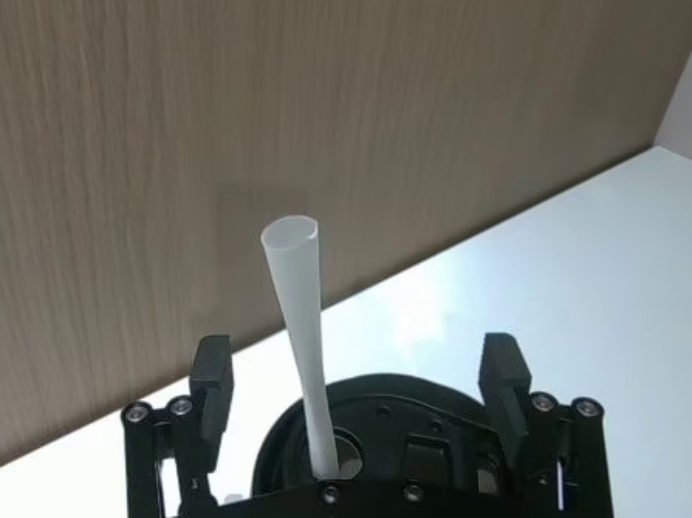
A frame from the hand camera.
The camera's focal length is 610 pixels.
Q1. Camera distance of point column 482, row 223, in m? Just the number.
A1. 0.502

Q2. Camera distance of point column 528, row 319, in m? Just the number.
A2. 0.418

Q3. Camera distance of point column 666, row 374, in m? Just the number.
A3. 0.393

Q4. Camera distance of point column 565, row 387, in m? Just the number.
A4. 0.372

Q5. Camera distance of point column 71, row 95, in m? Just the number.
A5. 0.214

Q6. Camera distance of point column 516, row 452, in m? Just the number.
A6. 0.153

Q7. How far does the camera sit from point column 13, row 333, in m? Just the number.
A7. 0.255

Q8. what is distance between point column 528, row 319 and point column 482, row 223
(in m) Just the number.
A8. 0.111

